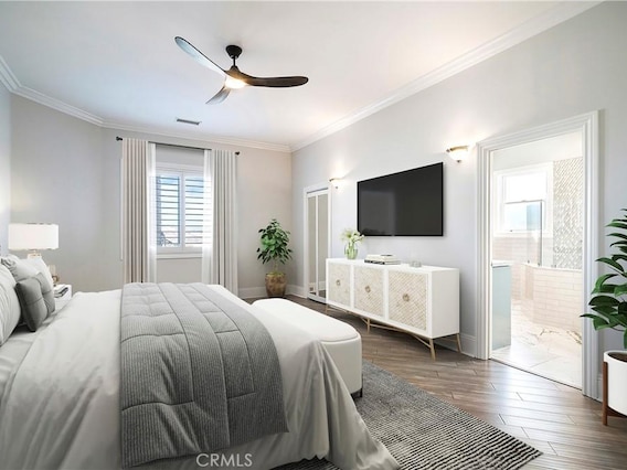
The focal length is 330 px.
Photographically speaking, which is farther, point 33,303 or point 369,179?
point 369,179

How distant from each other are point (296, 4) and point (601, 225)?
8.72 ft

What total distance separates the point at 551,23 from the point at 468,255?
6.38ft

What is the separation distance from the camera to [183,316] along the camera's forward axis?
1.73 meters

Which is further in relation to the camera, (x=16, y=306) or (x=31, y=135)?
(x=31, y=135)

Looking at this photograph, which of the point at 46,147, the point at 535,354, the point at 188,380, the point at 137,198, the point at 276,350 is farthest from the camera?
the point at 137,198

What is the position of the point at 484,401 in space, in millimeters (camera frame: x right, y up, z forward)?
(1159, -1134, 2270)

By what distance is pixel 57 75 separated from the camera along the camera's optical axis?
331 centimetres

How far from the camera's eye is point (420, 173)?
3.65 m

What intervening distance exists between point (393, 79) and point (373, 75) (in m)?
0.25

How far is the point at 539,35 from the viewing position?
2.65m

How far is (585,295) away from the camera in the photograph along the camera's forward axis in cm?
239

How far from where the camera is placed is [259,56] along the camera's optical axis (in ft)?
10.1

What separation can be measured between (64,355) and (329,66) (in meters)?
3.17

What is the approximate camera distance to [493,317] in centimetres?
337

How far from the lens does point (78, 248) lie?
4.31 metres

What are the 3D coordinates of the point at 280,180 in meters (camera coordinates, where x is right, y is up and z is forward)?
(-0.64, 1.06, 6.28)

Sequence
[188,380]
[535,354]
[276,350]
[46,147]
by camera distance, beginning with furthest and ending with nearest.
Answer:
1. [46,147]
2. [535,354]
3. [276,350]
4. [188,380]

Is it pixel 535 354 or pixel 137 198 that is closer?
pixel 535 354

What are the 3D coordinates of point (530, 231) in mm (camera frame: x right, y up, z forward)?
(3442, 62, 5326)

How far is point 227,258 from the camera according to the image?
5579mm

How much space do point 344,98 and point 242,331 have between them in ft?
11.1

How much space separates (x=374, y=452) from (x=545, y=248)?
4.89 metres
